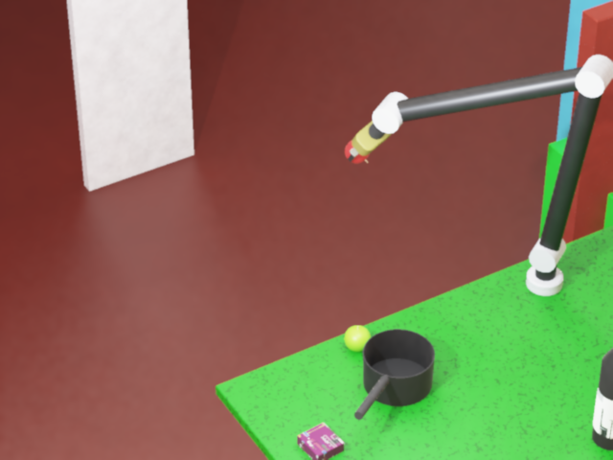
- distance the pot at pixel column 397, row 369 and the box at pixel column 320, row 443
Measure in feet.
- 1 ft
- what is the distance from camera to the point at column 248, row 443 minus the distance to the pot at pixel column 397, row 369
Measure in feet.
- 3 ft
- From where this photo was taken, how far away is the point at column 553, row 294?
[A] 16 ft [B] 23 ft
- A
- Work out how far the box at pixel column 320, row 443 is from the camera's viewpoint.
[A] 14 ft [B] 26 ft
- A
